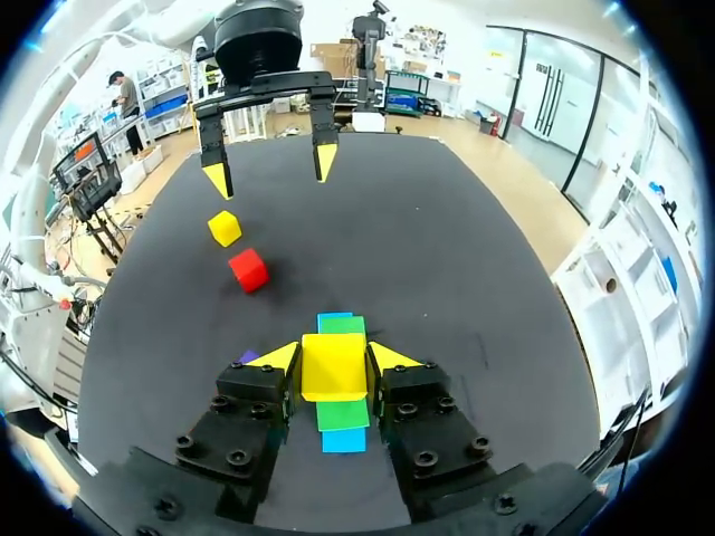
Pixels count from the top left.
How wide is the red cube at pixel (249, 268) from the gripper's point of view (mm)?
About 32 mm, judging by the image.

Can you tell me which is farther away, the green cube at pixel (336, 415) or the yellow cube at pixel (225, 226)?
The farther one is the yellow cube.

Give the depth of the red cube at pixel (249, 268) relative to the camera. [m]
0.224 m or so.

